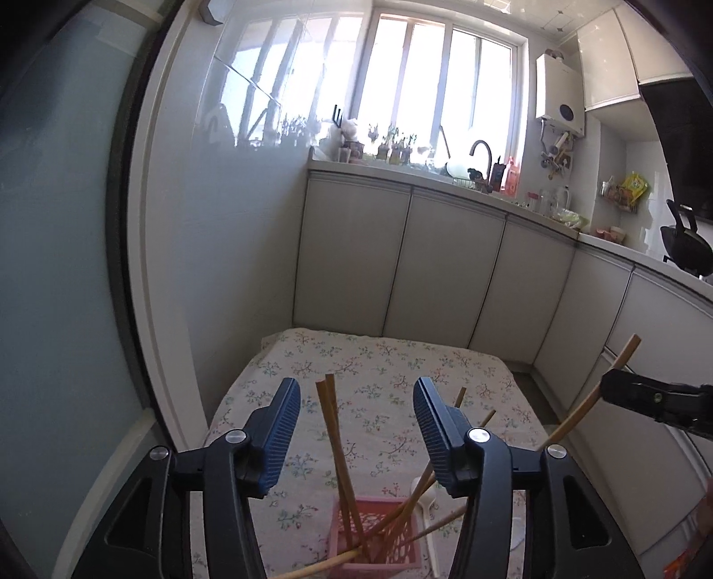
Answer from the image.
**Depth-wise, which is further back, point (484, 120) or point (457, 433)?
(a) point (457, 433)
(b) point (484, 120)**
(b)

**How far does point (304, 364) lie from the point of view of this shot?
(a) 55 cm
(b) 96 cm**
(a)

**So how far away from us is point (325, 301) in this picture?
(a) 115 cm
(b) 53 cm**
(a)

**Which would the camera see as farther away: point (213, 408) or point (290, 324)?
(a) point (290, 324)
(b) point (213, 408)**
(a)

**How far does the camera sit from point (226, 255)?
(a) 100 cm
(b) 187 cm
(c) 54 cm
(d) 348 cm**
(c)

